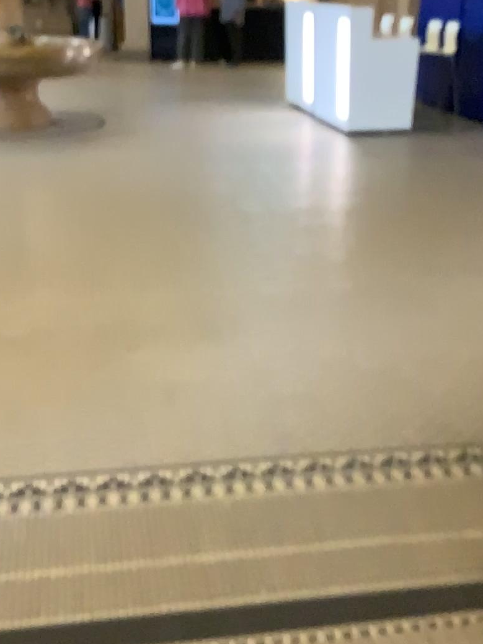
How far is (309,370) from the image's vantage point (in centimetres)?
382

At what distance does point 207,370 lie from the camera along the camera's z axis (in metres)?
3.81

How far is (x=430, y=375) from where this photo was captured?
3.77 metres

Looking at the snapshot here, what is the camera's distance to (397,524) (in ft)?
8.97

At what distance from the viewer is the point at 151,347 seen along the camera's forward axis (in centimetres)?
404

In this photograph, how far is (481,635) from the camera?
229 cm

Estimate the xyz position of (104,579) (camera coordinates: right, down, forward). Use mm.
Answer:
(-337, 635, 2483)

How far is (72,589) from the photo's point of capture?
96.3 inches

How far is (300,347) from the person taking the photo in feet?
13.3

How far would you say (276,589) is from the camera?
2453 millimetres
